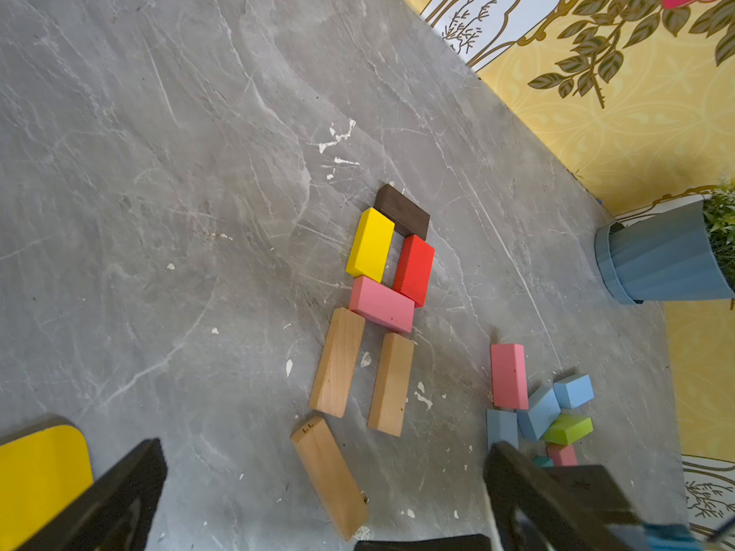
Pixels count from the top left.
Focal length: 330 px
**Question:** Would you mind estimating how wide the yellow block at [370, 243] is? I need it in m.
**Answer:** Approximately 0.035 m.

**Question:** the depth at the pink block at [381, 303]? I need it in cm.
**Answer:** Approximately 28.6 cm.

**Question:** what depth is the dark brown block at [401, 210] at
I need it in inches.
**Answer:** Approximately 12.7 in.

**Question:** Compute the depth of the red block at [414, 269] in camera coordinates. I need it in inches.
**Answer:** Approximately 12.4 in.

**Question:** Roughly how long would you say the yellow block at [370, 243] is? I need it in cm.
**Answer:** Approximately 6.0 cm.

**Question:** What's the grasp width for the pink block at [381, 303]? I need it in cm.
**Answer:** Approximately 3.3 cm.

